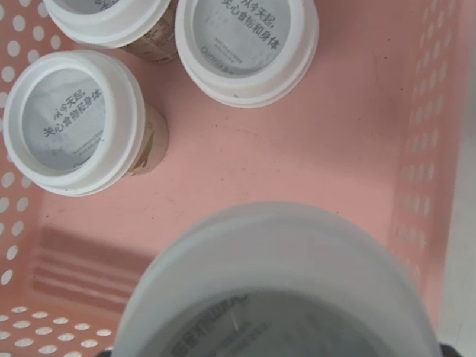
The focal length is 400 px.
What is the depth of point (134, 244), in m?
0.264
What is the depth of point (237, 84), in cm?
18.8
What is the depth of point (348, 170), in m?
0.251
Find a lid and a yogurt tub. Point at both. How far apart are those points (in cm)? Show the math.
Lid: pixel (245, 13), depth ≈ 19.5 cm
Yogurt tub: pixel (83, 129), depth ≈ 19.9 cm
Gap across the image ≈ 9.7 cm
Depth gap = 19.9 − 19.5 = 0.4 cm
Distance = √(gap across the image² + depth gap²) = √(9.7² + 0.4²) = 9.7 cm
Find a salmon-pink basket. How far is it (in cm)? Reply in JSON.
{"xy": [28, 262], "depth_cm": 27.2}
